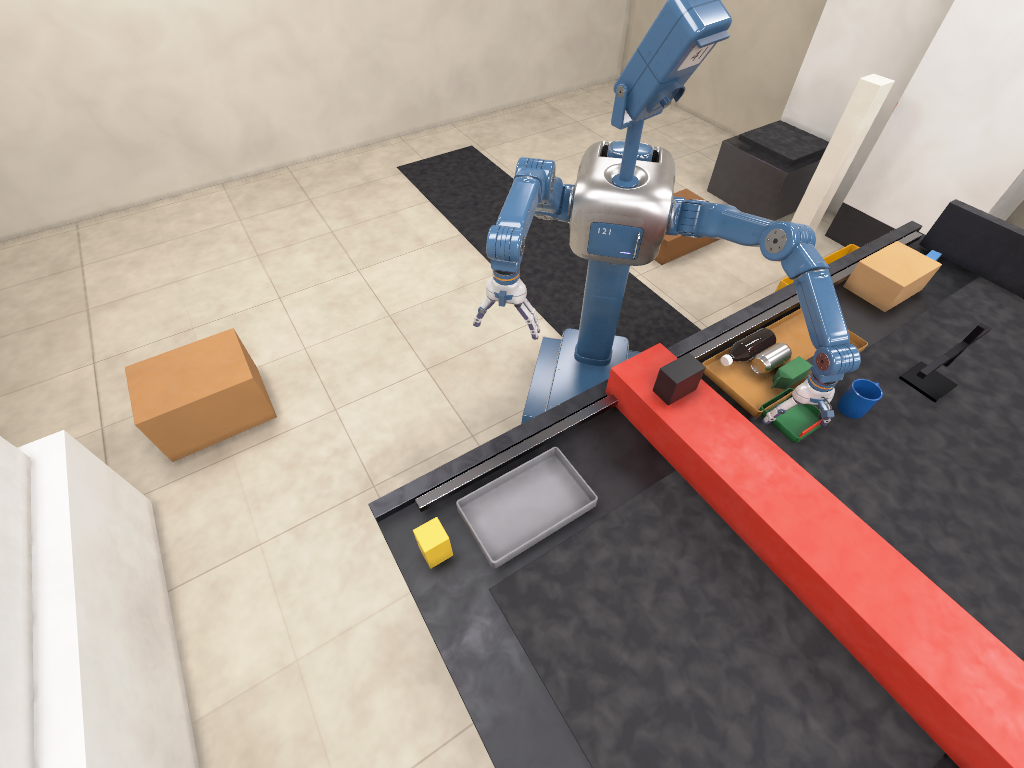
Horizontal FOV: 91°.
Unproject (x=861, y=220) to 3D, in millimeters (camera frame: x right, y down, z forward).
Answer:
(2231, -1044, 3187)

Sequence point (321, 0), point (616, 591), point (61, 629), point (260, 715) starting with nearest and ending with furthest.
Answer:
point (616, 591) → point (61, 629) → point (260, 715) → point (321, 0)

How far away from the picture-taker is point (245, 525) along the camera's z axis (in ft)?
6.90

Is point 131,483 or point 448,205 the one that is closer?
point 131,483

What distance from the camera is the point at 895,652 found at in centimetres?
91.7

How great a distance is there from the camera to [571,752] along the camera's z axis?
3.034 feet

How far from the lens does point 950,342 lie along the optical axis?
1587 mm

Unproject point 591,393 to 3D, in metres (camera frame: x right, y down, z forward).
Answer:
(0.228, 0.027, 1.434)

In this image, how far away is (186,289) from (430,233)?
1.56 m

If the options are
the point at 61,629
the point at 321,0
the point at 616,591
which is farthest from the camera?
the point at 321,0

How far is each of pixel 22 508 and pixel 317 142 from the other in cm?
346.8

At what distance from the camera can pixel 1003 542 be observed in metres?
1.17

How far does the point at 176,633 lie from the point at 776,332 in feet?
7.77

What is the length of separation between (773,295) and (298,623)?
2.07 meters

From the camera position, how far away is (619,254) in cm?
156.7

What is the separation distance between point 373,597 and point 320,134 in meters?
3.69

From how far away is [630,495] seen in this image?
125.7 cm

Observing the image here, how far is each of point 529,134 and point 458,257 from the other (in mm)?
1858

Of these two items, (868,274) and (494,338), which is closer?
(868,274)

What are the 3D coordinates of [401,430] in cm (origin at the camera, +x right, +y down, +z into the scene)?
(-53.3, 22.4, 241.0)

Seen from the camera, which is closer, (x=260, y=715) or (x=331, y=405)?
(x=260, y=715)

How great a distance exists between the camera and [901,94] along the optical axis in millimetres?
2964

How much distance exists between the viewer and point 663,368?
1235mm
